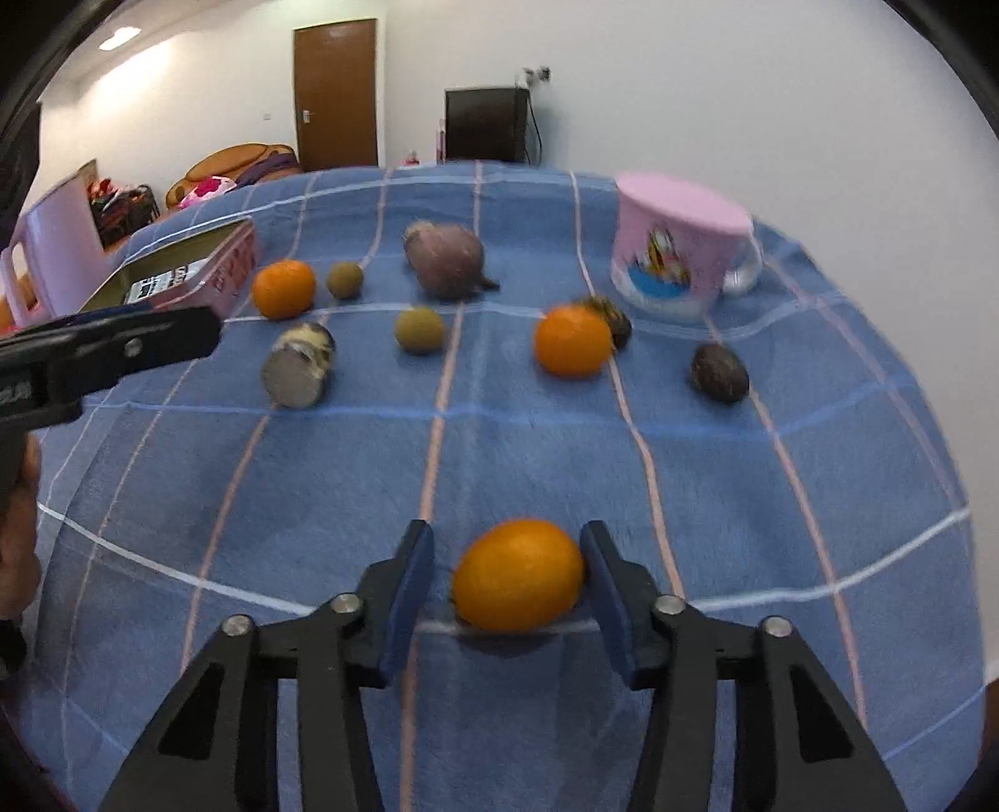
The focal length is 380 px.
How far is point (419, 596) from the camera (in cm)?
9.7
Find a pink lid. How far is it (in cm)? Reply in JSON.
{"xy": [667, 195], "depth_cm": 21.3}
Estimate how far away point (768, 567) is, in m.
0.123
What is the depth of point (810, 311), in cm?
20.0
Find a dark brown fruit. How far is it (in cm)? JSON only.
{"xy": [719, 373], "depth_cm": 18.3}
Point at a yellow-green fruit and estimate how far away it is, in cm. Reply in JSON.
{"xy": [421, 331], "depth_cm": 19.3}
